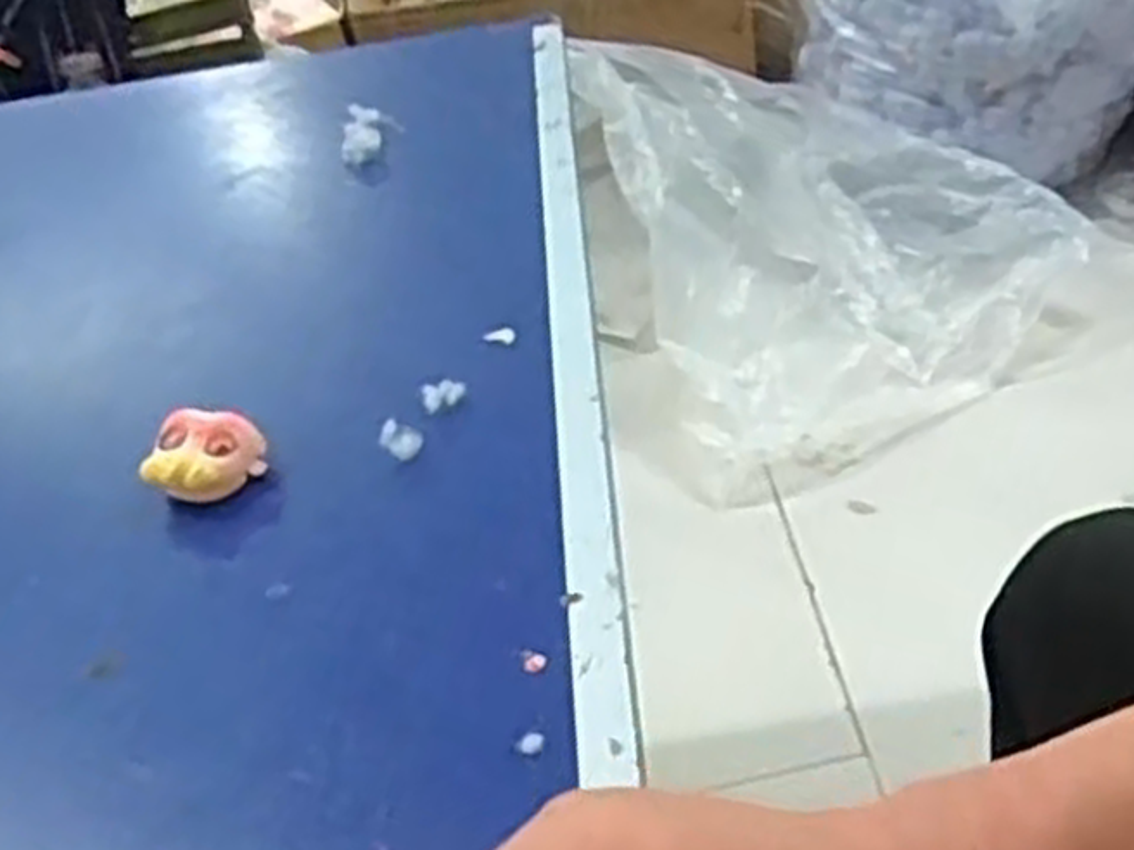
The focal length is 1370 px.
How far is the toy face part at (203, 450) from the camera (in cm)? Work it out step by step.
Opposite edges: (138, 467), (268, 467)
Physical size ≈ 5.3 cm
Apparent size = 268 - 138 = 130 px
Distance from the camera = focal length × physical size / apparent size = 1370 × 5.3 / 130 = 55.9 cm
